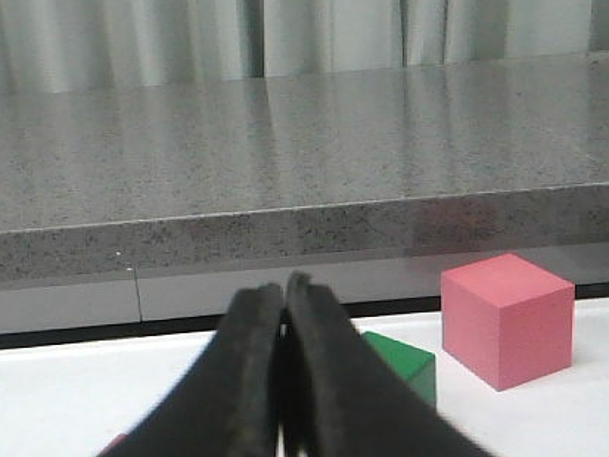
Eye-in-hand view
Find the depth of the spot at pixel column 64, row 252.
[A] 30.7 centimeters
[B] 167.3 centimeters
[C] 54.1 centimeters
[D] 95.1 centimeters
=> C
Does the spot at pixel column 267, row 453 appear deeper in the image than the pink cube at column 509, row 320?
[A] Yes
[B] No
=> B
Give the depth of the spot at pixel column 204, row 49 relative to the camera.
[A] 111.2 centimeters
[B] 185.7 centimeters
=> A
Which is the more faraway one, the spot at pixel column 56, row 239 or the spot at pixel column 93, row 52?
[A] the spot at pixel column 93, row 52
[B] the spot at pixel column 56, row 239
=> A
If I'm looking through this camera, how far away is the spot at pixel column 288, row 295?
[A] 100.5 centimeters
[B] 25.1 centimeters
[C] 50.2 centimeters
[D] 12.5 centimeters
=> D
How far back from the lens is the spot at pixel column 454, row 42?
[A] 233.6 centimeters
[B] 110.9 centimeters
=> B
